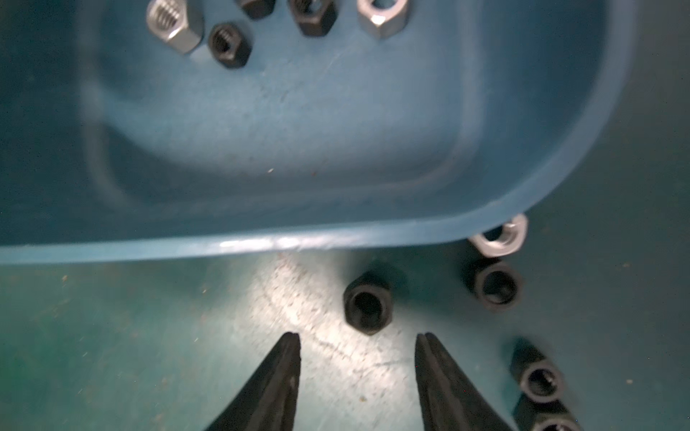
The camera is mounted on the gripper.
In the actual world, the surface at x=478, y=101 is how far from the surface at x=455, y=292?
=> approx. 0.09 meters
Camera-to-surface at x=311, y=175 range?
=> approx. 0.13 meters
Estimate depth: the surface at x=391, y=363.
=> approx. 0.13 meters
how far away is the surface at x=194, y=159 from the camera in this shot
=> approx. 0.14 meters
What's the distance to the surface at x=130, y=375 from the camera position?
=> approx. 0.15 meters
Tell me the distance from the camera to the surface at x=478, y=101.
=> approx. 0.12 meters
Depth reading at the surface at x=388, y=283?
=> approx. 0.13 meters
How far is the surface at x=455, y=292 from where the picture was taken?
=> approx. 0.13 meters
